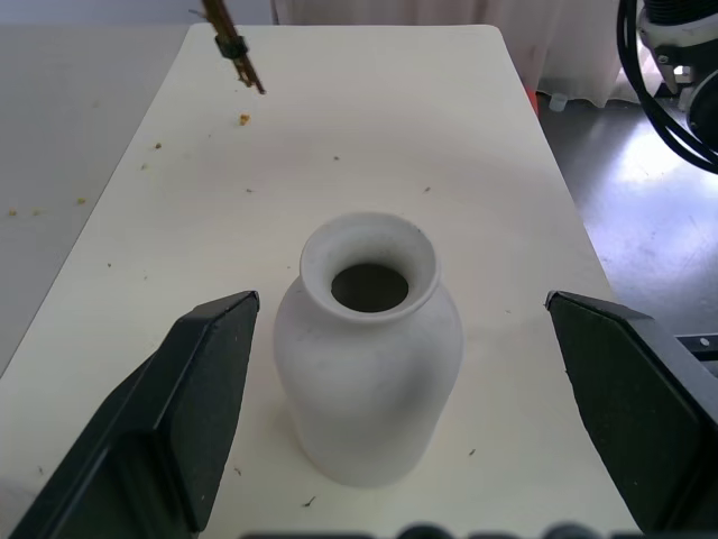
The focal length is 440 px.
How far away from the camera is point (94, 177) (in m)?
0.383

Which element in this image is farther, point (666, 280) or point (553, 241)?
point (666, 280)

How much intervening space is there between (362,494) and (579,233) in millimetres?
250

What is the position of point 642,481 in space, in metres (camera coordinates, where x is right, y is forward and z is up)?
(0.045, 0.070, -0.034)

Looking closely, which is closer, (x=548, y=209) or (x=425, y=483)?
(x=425, y=483)

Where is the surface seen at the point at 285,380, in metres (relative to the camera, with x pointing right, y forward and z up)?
(-0.027, 0.162, -0.040)

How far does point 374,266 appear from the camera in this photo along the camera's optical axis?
0.524 ft

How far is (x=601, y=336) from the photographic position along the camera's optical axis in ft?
0.270

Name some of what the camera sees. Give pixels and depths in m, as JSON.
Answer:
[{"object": "short white dome vase", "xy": [369, 359], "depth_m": 0.142}]

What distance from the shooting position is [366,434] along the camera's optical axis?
0.162 m

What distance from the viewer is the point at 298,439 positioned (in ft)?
0.794

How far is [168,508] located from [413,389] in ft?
0.329

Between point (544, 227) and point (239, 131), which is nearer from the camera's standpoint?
point (544, 227)

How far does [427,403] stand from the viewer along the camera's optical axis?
0.166 metres

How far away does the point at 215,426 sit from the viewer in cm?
7.4

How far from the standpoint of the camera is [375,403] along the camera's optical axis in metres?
0.150

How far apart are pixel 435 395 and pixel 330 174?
25.6 centimetres
